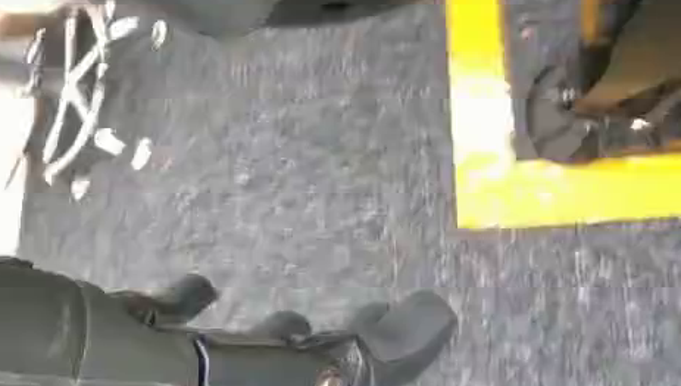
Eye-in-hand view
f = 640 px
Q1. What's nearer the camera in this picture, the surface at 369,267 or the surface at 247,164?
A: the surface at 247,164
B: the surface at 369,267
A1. B

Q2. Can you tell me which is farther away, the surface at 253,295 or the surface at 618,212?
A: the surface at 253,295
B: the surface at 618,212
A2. A

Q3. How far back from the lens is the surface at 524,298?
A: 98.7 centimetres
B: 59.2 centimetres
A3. B

